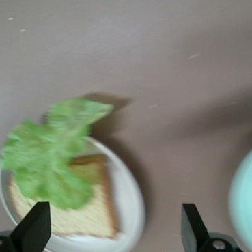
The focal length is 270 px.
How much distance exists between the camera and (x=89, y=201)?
0.335 metres

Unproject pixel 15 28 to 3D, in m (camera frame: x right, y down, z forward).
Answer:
(-0.129, -0.114, 0.307)

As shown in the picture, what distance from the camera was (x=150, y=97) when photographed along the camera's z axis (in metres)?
0.289

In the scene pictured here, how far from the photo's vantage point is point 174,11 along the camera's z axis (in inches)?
9.90

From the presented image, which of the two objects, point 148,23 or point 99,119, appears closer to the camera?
point 148,23

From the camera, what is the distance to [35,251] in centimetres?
13.5

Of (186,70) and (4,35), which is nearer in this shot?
(186,70)

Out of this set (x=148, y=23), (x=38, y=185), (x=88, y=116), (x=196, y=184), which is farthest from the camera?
(x=38, y=185)

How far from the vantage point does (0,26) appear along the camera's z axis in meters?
0.312

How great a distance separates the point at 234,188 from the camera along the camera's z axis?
29.5 cm

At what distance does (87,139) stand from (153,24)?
0.143 meters

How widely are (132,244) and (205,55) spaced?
244 mm

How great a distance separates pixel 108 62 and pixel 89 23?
0.151 feet

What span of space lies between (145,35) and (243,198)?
0.198 metres

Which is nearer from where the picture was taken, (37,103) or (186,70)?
(186,70)

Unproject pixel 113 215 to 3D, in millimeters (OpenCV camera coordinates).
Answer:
(-16, 112, 336)

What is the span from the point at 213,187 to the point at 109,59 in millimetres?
186

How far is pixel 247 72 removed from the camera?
25.1cm

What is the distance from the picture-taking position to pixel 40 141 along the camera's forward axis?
294 millimetres

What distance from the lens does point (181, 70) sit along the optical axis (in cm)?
26.9

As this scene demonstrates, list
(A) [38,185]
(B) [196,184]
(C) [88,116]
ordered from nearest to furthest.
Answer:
1. (C) [88,116]
2. (B) [196,184]
3. (A) [38,185]

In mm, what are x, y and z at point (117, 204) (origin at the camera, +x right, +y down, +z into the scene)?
(-10, 99, 341)

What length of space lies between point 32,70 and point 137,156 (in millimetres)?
164
